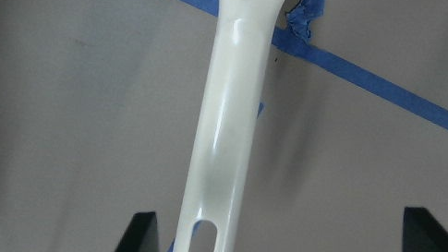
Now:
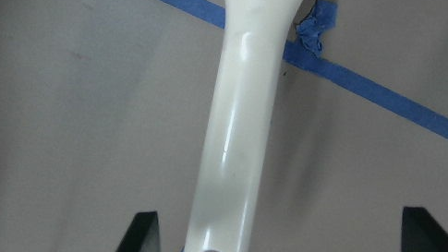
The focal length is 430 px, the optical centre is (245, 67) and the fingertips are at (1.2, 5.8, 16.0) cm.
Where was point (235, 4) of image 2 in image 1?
out of view
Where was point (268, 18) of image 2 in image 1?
[258, 6]
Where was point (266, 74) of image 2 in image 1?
[256, 59]
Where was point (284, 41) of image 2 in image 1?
[272, 27]
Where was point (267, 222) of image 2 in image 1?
[259, 199]
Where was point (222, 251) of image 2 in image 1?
[214, 222]
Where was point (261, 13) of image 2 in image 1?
[252, 1]
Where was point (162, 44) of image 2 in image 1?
[160, 32]
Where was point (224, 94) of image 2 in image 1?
[215, 77]
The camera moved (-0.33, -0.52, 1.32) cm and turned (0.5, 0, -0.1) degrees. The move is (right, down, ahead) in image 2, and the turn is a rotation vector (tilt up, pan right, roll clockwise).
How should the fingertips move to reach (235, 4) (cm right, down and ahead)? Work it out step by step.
Same point in image 1: out of view, so can't triangulate
Depth by eye ≈ 15.9 cm
Right of the camera = (x - centre x) * depth / focal length = (235 - 245) * 15.9 / 430 = -0.4 cm
Down from the camera = (y - centre y) * depth / focal length = (4 - 67) * 15.9 / 430 = -2.3 cm
Offset = (right, down, depth) - fingertips = (-0.4, -2.3, 15.9) - (1.2, 5.8, 16.0) = (-1.6, -8.1, -0.1) cm
Between the fingers? no
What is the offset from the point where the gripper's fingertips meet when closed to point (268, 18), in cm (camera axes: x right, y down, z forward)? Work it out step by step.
Same point in image 1: (258, 6)
Lens distortion: small
Corrected for the turn = (258, 6) rotated by (-0.5, 0, 0.1) degrees = (258, 10)
Shift in x = 258 - 268 = -10 px
Pixels from centre = 258 - 245 = 13 px
Depth = (focal length * move right - pixels from centre * move ahead) / shift = (430 * (-0.33) - 13 * 1.32) / (-10) = (-141.9 - 17.16) / (-10) = -159.06 / (-10) = 15.9 cm
Right of the camera = (x - centre x) * depth / focal length = (268 - 245) * 15.9 / 430 = 0.9 cm
Down from the camera = (y - centre y) * depth / focal length = (18 - 67) * 15.9 / 430 = -1.8 cm
Offset = (right, down, depth) - fingertips = (0.9, -1.8, 15.9) - (1.2, 5.8, 16.0) = (-0.3, -7.6, -0.1) cm
Between the fingers? no
